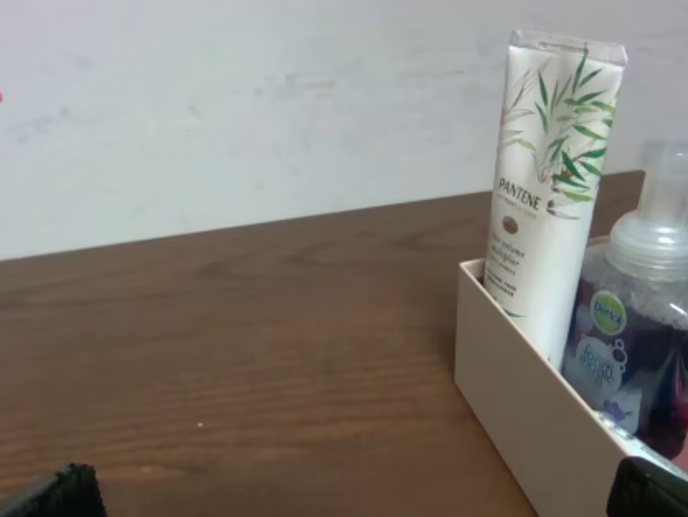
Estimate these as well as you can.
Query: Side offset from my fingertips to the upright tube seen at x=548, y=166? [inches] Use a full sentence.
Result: The horizontal offset in the image from the tool tip to the upright tube seen at x=548, y=166 is 4 inches to the right.
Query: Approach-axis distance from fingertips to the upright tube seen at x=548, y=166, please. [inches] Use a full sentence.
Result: The approach depth from the fingertips to the upright tube seen at x=548, y=166 is about 7 inches.
